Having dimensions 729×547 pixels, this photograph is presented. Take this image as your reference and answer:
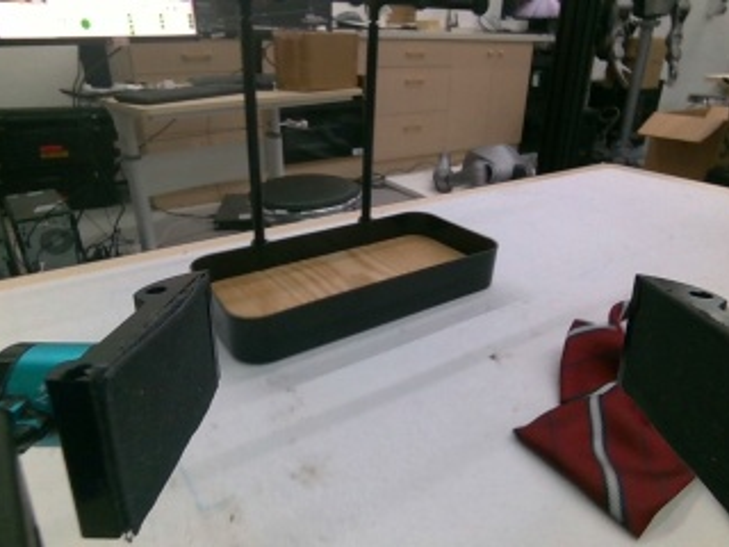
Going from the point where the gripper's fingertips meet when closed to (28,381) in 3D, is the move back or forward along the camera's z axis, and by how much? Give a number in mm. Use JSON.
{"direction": "back", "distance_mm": 41}

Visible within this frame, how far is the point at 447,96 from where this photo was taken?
10.209ft

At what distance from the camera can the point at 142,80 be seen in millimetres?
2172

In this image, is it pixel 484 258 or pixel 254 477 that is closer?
pixel 254 477

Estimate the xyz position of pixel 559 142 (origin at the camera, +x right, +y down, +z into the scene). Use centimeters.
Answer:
(57.9, -38.9, 145.6)

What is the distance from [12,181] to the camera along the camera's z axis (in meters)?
2.27

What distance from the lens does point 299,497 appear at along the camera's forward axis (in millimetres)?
189

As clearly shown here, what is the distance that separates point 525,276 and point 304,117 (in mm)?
2600

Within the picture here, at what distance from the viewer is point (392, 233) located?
15.94 inches

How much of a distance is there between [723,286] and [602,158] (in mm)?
3309

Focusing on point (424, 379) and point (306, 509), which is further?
point (424, 379)

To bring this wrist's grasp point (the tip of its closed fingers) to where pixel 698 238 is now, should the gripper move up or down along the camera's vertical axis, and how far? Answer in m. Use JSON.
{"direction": "up", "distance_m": 0.039}

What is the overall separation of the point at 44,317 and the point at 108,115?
2.42 m

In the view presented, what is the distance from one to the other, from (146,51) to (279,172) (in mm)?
822

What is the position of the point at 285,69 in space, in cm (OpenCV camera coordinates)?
(-25.6, -66.7, 160.8)

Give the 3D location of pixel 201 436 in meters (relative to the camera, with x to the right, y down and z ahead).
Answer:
(-0.071, 0.072, 0.217)

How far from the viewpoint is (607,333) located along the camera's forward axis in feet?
0.85

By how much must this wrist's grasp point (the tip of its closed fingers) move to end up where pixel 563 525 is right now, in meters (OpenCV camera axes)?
(0.061, 0.086, 0.066)

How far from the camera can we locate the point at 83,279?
36.4 cm

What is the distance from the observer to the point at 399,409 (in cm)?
23.4

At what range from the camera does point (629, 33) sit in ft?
10.87

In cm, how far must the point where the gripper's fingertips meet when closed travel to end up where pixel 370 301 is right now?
17.8

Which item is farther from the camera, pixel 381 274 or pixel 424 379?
pixel 381 274

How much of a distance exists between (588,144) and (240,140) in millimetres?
2423

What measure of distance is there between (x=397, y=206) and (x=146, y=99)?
1034mm

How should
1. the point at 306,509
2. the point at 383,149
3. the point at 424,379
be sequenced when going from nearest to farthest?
1. the point at 306,509
2. the point at 424,379
3. the point at 383,149

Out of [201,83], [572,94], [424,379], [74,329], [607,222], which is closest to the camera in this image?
[424,379]
